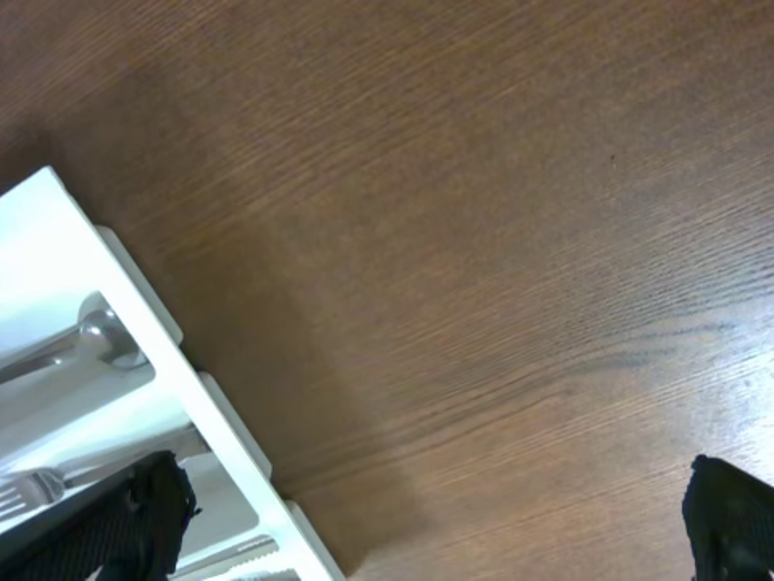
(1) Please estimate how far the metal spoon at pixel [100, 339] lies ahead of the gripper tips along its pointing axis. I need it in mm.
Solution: 205 mm
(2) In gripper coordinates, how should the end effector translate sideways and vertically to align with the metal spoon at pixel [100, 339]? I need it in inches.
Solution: Left 8.2 in, down 3.6 in
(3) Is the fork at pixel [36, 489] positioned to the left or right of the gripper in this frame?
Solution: Left
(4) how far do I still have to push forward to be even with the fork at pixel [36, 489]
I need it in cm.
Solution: 18.0 cm
